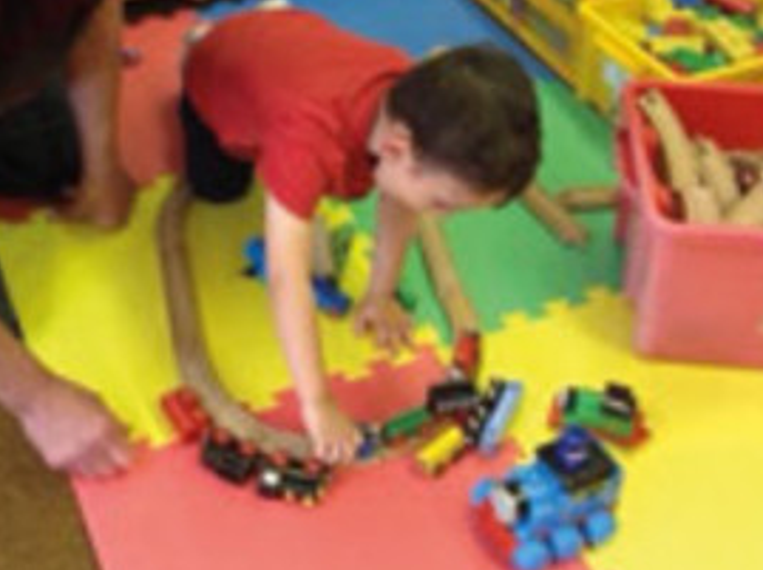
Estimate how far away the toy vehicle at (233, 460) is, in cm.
131.9
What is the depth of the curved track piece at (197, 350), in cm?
143.9
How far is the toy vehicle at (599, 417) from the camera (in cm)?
134.1
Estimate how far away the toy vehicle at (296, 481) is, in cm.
130.0
